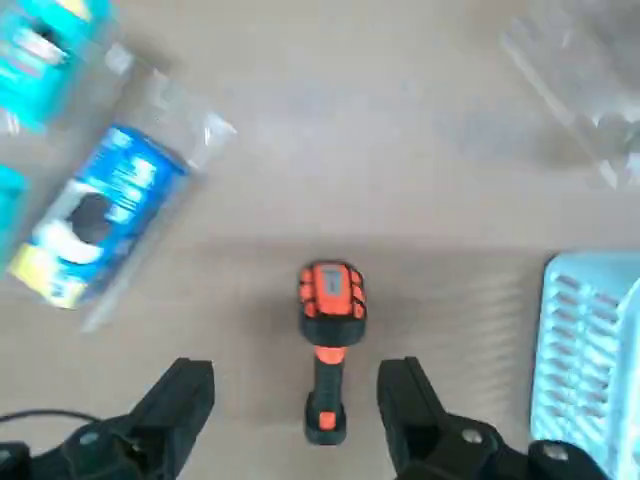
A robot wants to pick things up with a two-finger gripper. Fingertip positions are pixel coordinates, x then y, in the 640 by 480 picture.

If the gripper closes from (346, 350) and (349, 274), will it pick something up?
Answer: Yes

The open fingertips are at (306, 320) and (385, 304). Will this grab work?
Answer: No

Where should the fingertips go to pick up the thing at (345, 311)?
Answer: [[293, 329], [369, 296]]

